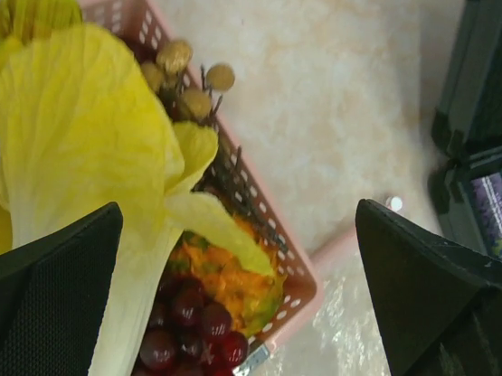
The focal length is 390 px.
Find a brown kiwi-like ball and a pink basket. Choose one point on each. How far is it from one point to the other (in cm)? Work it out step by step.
Brown kiwi-like ball: at (219, 78), depth ≈ 29.7 cm
Pink basket: at (118, 5), depth ≈ 30.2 cm
Gap across the image ≈ 9.8 cm
Depth gap = 30.2 − 29.7 = 0.5 cm
Distance = √(gap across the image² + depth gap²) = √(9.8² + 0.5²) = 9.8 cm
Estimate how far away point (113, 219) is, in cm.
13.9
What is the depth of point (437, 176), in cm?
45.8
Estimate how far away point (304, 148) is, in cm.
42.2
